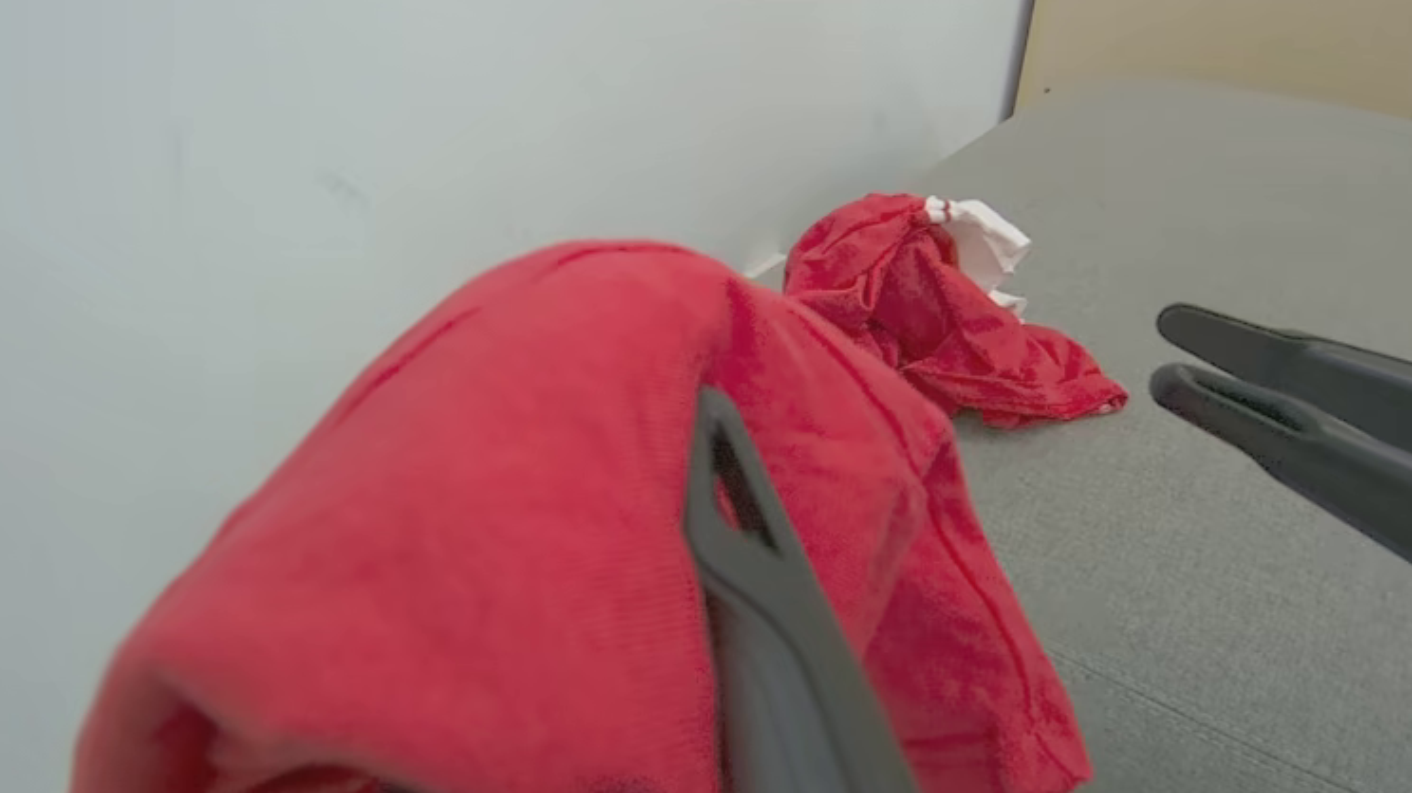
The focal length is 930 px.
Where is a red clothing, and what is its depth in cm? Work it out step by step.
Location: (1003, 367)
Opposite edges: (820, 222), (1086, 414)
Apparent span = sqrt((1086 - 820)^2 + (414 - 222)^2) = 328 px
True span: about 18.3 cm
Depth = focal length * true span / apparent span = 930 * 18.3 / 328 = 51.9 cm
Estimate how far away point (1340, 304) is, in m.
0.593
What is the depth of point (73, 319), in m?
0.540
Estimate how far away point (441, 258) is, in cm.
75.1
